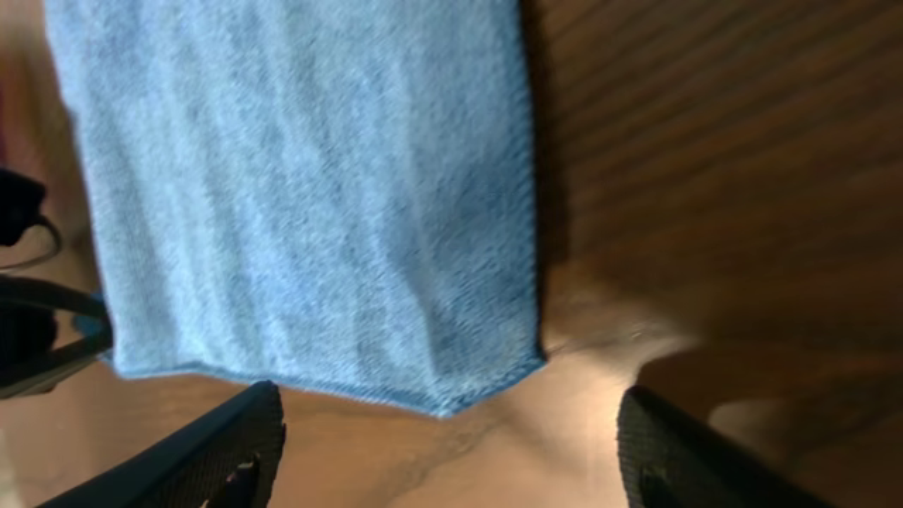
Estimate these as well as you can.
Input: How far is the cloth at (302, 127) beyond where the jaws currently end, along the gripper axis (m)?
Output: Approximately 0.066 meters.
Input: How big is the sideways gap from the hand to the cloth, and which way (m)?
Output: 0.043 meters to the left.
